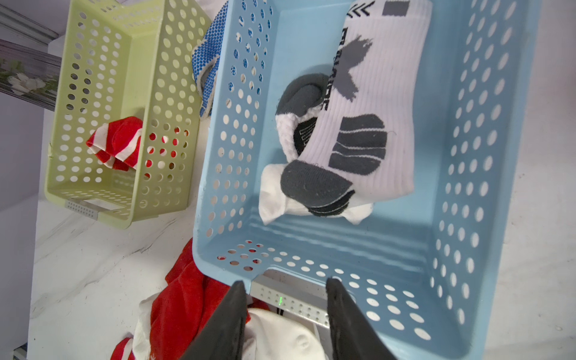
Question: How far is the blue basket @ [467, 187] from where the fingertips are, in meters?
Answer: ~0.142 m.

